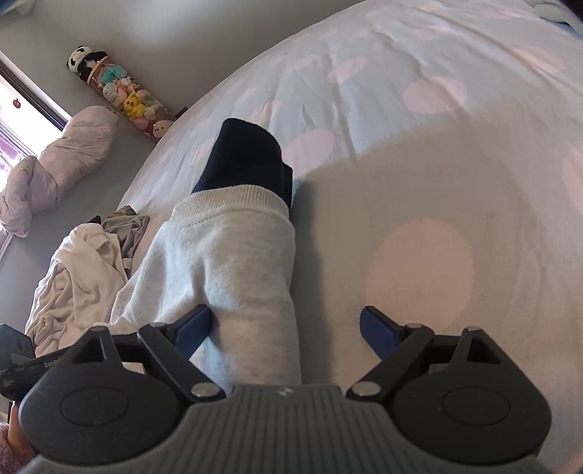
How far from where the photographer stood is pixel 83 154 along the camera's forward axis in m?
1.285

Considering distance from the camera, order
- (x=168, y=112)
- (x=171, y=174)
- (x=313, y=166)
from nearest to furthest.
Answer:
(x=313, y=166) < (x=171, y=174) < (x=168, y=112)

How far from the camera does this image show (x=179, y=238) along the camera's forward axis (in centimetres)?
15.1

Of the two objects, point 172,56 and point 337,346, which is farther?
point 172,56

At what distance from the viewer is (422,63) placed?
9.24 inches

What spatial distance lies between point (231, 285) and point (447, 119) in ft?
0.680

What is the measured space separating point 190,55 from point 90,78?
797 millimetres

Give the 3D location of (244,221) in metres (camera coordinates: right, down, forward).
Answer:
(-0.022, -0.013, 0.142)

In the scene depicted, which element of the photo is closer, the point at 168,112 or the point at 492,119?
the point at 492,119

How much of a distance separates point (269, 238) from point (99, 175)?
188.1cm

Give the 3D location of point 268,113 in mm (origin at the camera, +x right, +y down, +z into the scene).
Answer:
(-29, -205, 386)

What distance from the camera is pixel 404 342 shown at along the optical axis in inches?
3.08

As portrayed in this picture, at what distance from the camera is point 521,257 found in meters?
0.103

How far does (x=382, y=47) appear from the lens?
310 millimetres

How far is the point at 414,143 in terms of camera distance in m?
0.188

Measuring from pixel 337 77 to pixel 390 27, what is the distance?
0.185 m

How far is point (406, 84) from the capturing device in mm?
232
